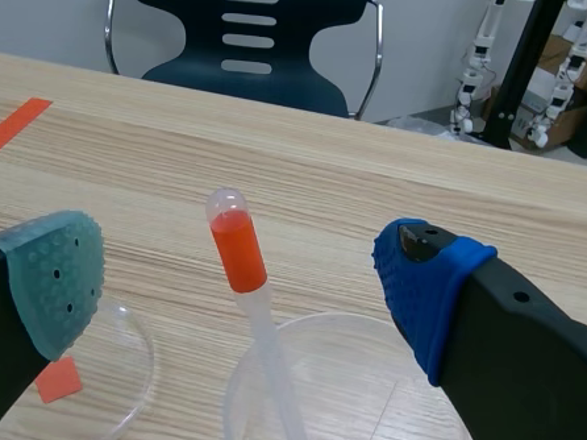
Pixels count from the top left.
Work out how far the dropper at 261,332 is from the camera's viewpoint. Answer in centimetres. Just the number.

15.5

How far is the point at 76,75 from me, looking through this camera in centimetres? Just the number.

45.9

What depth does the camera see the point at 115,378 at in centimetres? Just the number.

24.9

